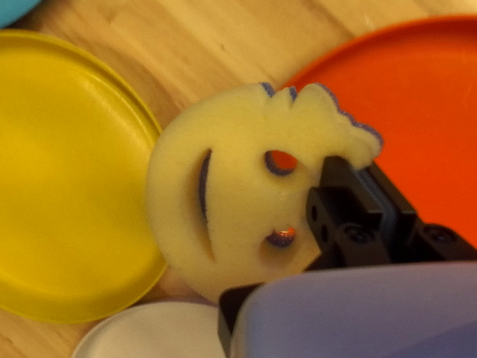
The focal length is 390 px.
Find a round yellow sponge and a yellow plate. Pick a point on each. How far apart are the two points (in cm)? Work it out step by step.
Round yellow sponge: pixel (238, 190), depth ≈ 16.2 cm
Yellow plate: pixel (32, 179), depth ≈ 33.2 cm
Gap across the image ≈ 15.4 cm
Depth gap = 33.2 - 16.2 = 17.0 cm
Distance = √(gap across the image² + depth gap²) = √(15.4² + 17.0²) = 22.9 cm
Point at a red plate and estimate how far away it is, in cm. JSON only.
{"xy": [463, 127], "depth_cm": 24.8}
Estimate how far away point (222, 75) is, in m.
0.274
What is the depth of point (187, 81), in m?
0.280
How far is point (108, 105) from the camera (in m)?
0.296
